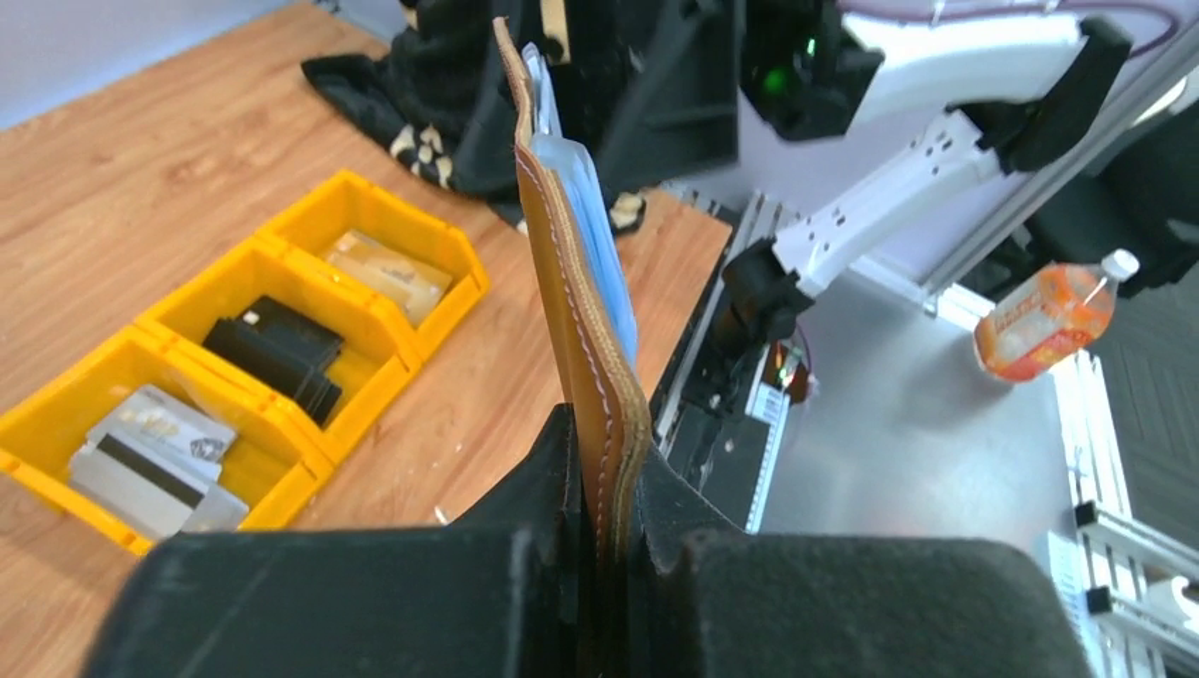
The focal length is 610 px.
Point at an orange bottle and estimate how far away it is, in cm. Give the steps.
Position in the image: (1051, 317)
Endpoints: (1034, 276), (1081, 346)
Size in the image = √((1081 − 1034)² + (346 − 276)²) = 84 px
Real size ≈ 10.1 cm
Distance = focal length × real size ÷ size in the image = 610 × 10.1 ÷ 84 = 73.3 cm
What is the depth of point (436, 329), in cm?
57.1
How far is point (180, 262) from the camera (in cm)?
57.9
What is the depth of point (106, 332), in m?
0.520
